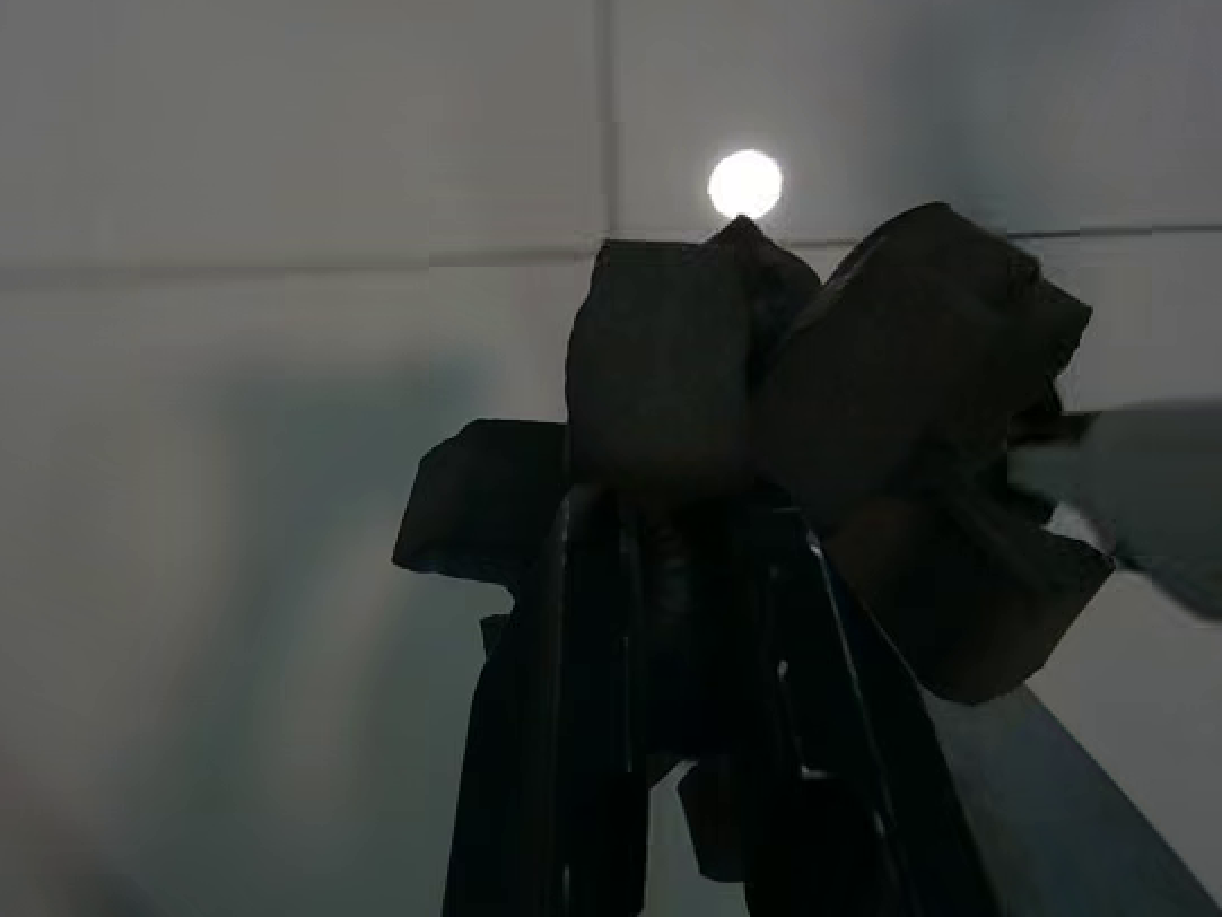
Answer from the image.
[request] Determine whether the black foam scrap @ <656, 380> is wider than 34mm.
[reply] Nope.
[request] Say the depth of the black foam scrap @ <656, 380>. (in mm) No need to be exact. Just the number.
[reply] 106
